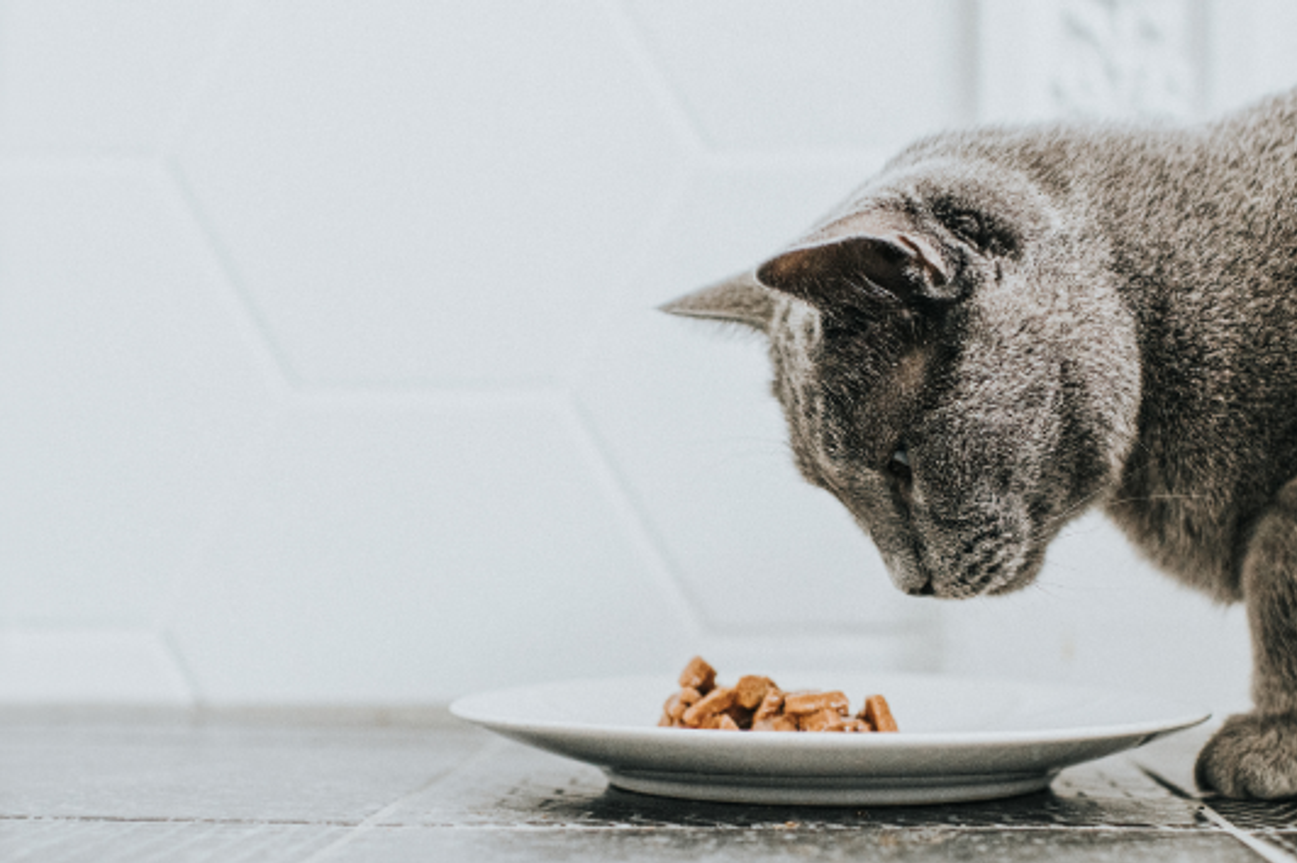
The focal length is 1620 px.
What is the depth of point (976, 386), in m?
0.475
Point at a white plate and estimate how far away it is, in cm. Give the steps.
Pixel: (832, 769)
Opposite edges: (452, 710), (1205, 717)
Apparent span = sqrt((1205 - 452)**2 + (717 - 710)**2) = 753 px
True span ~ 20.0 cm
Distance = focal length * true span / apparent span = 1620 * 20.0 / 753 = 43.0 cm
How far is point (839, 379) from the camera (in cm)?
49.7
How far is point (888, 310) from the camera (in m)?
0.480
